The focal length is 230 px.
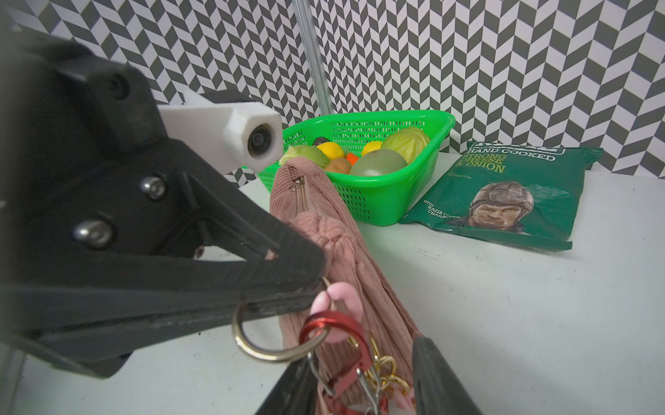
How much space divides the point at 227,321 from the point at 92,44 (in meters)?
0.594

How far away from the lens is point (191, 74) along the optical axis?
1.646 ft

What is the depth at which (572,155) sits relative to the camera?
329 mm

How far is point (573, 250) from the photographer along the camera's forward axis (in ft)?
0.828

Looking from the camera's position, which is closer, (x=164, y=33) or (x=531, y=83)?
(x=531, y=83)

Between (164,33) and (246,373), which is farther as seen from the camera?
(164,33)

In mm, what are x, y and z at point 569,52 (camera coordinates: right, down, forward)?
(311, -213, 323)

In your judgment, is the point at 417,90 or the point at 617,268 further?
the point at 417,90

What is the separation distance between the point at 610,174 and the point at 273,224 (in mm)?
499

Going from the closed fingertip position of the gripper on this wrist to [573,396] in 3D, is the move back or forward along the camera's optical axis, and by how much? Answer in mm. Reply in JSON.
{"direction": "forward", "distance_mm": 70}

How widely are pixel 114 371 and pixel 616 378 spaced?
0.981ft

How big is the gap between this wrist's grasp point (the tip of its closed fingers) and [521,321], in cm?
19.3

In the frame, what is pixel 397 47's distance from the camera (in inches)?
18.83

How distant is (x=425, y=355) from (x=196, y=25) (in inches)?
26.57

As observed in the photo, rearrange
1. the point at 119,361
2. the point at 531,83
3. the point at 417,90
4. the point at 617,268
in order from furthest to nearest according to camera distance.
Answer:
the point at 417,90 → the point at 531,83 → the point at 617,268 → the point at 119,361

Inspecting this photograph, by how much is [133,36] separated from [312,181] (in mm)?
517

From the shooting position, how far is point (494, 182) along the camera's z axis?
320mm

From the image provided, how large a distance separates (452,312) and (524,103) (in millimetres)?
358

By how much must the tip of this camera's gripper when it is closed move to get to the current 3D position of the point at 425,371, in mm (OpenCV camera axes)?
(18, -7, -25)

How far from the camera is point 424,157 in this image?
11.71 inches

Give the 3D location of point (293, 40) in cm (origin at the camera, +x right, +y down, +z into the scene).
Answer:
(-14.5, -45.1, 63.7)

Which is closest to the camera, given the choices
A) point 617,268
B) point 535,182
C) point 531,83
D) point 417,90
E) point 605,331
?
point 605,331

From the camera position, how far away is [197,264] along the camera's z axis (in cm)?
7.0

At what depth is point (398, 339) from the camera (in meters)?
0.129

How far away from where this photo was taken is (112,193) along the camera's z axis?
7.3 centimetres

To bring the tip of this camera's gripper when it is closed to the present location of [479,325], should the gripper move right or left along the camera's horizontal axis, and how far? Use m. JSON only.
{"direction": "right", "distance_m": 0.117}

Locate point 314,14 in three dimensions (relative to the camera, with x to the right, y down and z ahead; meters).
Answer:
(-0.081, -0.473, 0.584)
